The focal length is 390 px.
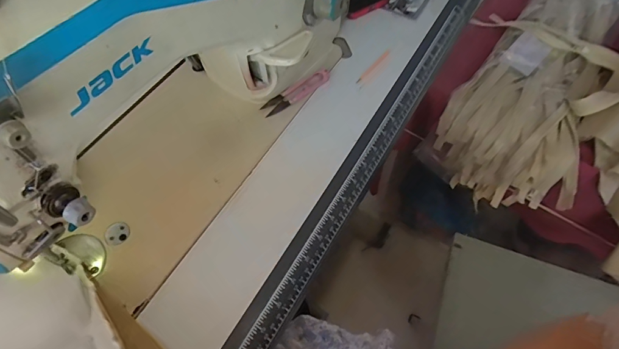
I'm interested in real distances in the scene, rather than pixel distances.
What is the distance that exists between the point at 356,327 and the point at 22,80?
117.8cm

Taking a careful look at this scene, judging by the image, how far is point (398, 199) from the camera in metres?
1.083

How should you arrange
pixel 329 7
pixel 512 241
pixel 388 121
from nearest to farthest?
pixel 329 7, pixel 388 121, pixel 512 241

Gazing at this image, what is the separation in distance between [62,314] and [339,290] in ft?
3.225

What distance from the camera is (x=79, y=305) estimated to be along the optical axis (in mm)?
326

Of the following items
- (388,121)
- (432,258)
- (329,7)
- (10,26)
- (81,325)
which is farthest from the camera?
(432,258)

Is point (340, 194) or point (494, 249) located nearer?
point (340, 194)

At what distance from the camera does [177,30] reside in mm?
299

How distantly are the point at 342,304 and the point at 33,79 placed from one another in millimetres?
1126

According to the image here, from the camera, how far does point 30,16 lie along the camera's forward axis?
229 mm

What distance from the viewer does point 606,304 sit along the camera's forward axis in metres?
0.637

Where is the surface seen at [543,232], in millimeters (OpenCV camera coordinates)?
(495, 122, 827)

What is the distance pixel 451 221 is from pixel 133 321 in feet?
2.904

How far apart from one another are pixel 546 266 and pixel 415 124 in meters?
0.364

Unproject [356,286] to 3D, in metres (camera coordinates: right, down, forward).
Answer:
(0.147, 0.348, 1.215)

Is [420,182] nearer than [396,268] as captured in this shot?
Yes

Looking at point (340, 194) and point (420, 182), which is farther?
point (420, 182)

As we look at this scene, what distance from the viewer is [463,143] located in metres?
0.716

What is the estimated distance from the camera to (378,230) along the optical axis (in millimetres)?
1150

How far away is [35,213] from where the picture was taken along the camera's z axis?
10.66 inches

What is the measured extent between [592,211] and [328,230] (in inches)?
21.86

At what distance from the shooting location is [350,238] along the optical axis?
1185 mm

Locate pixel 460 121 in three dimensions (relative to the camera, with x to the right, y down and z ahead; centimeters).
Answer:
(27.5, -9.7, 70.9)
